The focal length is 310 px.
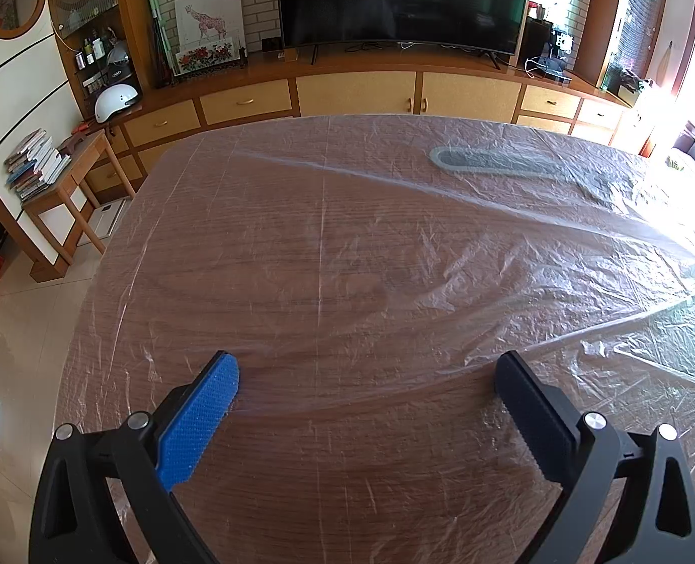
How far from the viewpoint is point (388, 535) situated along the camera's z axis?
74mm

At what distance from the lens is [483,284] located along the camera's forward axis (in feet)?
0.413

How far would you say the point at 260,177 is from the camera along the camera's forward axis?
0.173 meters

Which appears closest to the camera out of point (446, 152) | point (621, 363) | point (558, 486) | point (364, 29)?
point (558, 486)

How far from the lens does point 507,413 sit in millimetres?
94

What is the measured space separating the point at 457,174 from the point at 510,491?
167mm

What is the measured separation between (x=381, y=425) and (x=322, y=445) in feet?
0.070

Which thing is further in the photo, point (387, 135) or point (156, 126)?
point (156, 126)

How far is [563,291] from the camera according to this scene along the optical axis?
121 mm

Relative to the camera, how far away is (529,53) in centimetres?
111.1

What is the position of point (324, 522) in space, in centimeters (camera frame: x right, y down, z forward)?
(-0.9, 7.8, 7.8)

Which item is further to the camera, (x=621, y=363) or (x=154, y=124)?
(x=154, y=124)

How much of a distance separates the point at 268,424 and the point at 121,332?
0.087 m

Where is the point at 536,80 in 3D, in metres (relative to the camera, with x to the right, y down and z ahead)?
(0.947, -1.029, 1.102)

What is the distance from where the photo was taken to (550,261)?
132 mm

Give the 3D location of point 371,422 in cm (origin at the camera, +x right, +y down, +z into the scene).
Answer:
(0.8, 4.8, 9.7)

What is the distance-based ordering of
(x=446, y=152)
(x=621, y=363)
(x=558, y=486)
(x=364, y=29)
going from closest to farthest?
1. (x=558, y=486)
2. (x=621, y=363)
3. (x=446, y=152)
4. (x=364, y=29)

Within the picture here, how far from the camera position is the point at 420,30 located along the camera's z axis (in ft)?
3.646

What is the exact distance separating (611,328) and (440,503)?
0.113 meters

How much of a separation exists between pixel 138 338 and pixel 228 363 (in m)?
0.056

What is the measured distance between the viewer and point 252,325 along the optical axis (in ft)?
0.393

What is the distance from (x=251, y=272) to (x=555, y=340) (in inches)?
5.40
